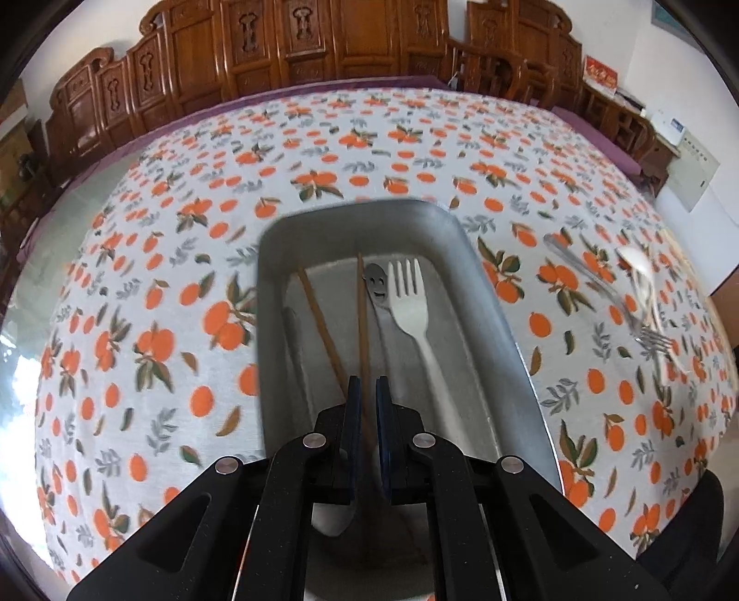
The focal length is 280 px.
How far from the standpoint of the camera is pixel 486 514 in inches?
2.45

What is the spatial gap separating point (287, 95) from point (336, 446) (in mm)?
1092

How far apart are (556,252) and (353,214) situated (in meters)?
0.199

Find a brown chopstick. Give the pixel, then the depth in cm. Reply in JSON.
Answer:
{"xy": [361, 324], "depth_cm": 18.7}

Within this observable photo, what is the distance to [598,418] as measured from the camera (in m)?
0.150

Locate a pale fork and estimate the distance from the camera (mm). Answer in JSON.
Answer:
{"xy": [411, 305], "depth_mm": 183}

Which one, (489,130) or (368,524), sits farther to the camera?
(489,130)

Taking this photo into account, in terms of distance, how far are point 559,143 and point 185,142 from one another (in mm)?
707

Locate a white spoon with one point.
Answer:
(640, 273)

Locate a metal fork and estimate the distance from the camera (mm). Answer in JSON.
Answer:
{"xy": [610, 296], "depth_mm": 204}

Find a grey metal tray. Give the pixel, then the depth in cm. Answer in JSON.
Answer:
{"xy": [490, 296], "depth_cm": 14.3}

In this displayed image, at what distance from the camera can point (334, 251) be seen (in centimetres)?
20.0

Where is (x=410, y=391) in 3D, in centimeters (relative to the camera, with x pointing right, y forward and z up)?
(2.5, 16.4, -4.6)

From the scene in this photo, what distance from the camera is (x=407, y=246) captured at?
0.205 metres

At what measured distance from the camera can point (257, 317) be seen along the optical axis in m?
0.132

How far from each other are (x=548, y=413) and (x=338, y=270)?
182 millimetres

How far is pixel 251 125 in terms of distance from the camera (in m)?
0.375

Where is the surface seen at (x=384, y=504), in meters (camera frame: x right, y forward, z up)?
(0.009, 0.132, -0.105)

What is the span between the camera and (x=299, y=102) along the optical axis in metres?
0.423

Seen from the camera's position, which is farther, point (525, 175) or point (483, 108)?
point (483, 108)

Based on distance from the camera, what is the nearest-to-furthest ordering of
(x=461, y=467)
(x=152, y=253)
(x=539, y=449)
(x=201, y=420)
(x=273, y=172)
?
1. (x=461, y=467)
2. (x=539, y=449)
3. (x=201, y=420)
4. (x=152, y=253)
5. (x=273, y=172)

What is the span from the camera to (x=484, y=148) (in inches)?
12.81
